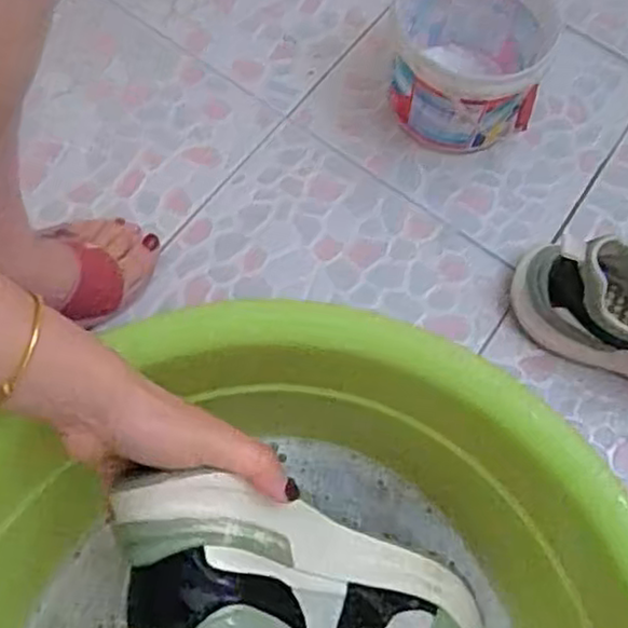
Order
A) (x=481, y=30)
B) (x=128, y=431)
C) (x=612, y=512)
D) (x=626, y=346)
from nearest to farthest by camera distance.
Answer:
1. (x=128, y=431)
2. (x=612, y=512)
3. (x=626, y=346)
4. (x=481, y=30)

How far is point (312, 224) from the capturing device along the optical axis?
2.318 ft

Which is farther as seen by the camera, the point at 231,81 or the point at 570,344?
the point at 231,81

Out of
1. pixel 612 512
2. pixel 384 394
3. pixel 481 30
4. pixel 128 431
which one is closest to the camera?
pixel 128 431

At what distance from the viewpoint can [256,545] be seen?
0.44 m

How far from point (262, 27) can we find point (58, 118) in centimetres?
23.6

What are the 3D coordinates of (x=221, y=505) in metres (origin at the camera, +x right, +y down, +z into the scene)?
(-0.050, 0.103, 0.428)

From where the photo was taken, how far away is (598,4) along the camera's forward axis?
79.3cm

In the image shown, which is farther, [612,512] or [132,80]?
[132,80]

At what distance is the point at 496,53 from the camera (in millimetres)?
736

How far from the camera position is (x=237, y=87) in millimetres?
749

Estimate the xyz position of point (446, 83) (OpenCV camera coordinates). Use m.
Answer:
(0.116, -0.202, 0.622)

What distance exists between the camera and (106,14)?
76.1 cm

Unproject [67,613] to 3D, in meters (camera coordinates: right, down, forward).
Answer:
(-0.175, 0.210, 0.569)

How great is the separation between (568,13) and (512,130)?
20.3 centimetres

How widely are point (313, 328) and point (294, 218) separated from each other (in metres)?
0.25

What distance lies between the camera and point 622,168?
28.90 inches

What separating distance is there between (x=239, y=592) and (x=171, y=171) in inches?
16.80

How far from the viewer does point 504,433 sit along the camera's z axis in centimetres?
48.0

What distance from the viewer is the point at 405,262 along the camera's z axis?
27.50 inches

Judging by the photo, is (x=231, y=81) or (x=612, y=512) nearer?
(x=612, y=512)

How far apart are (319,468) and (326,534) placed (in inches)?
4.85

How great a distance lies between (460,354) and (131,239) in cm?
33.6
